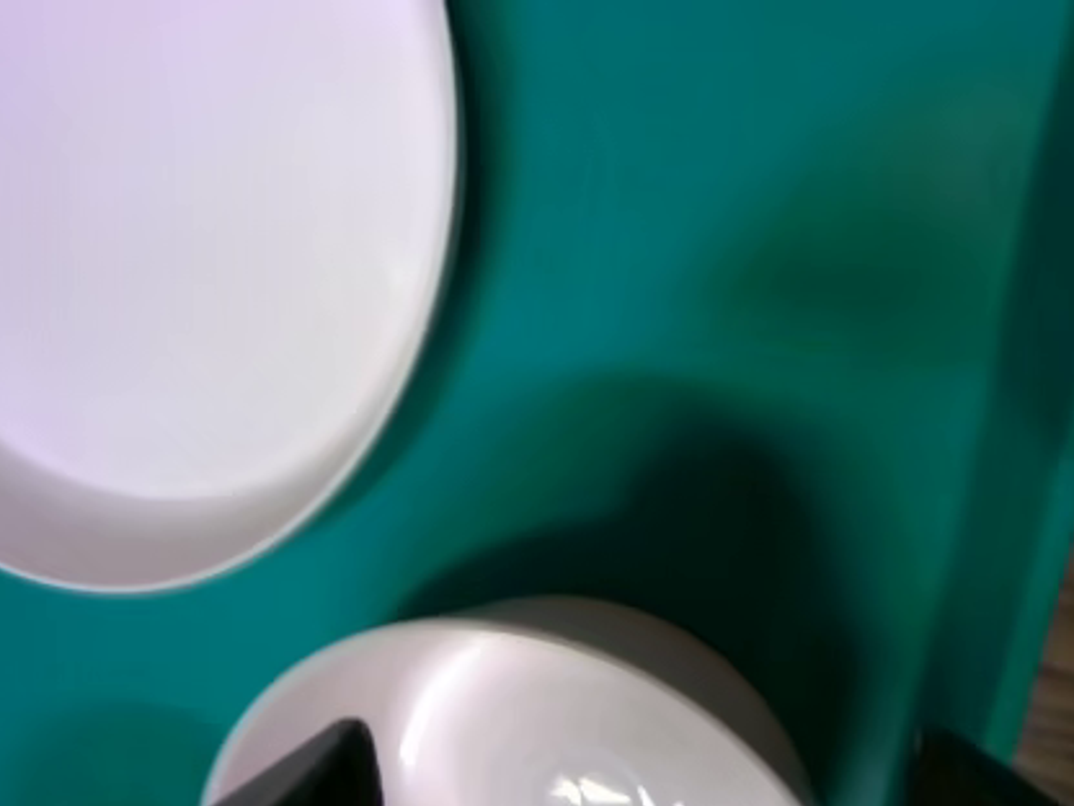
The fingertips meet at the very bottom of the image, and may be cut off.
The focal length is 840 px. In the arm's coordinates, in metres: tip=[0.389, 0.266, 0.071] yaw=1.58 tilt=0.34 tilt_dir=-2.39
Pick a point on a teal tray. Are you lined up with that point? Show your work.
Teal tray: pixel (744, 430)
Where the gripper would land: (728, 571)
Gap right in the picture ≈ 0.002 m
Gap up in the picture ≈ 0.029 m
Picture right, in the arm's axes = (cos(yaw), sin(yaw)) = (cos(1.58), sin(1.58)) = (-0.009, 1.000)
Picture up, in the arm's axes = (-sin(yaw), cos(yaw)) = (-1.000, -0.009)
Move = gap right × picture right + gap up × picture up = 0.002 × (-0.009, 1.000) + 0.029 × (-1.000, -0.009) = (-0.029, 0.002) m
Goal = tip + move = (0.389, 0.266) + (-0.029, 0.002) = (0.360, 0.268) m
Distance to move = √((-0.029)² + 0.002²) = 0.029 m
Lined up (within 0.02 m)? 0.029 ≥ 0.02, so no
